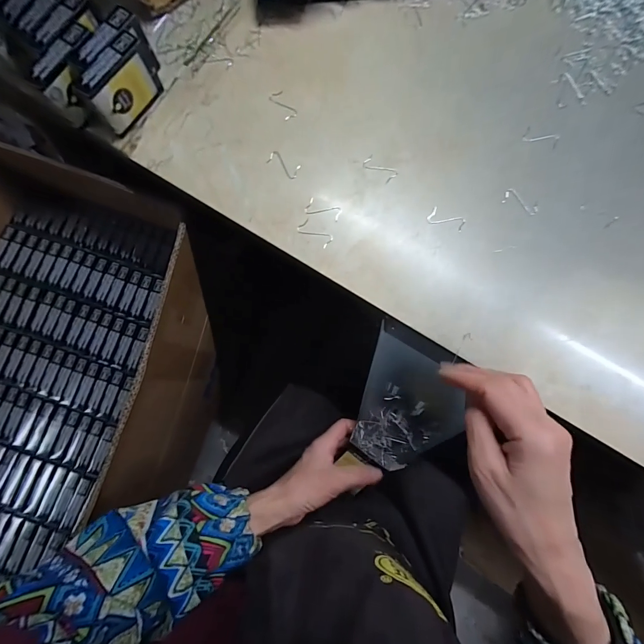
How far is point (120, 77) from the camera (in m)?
0.309
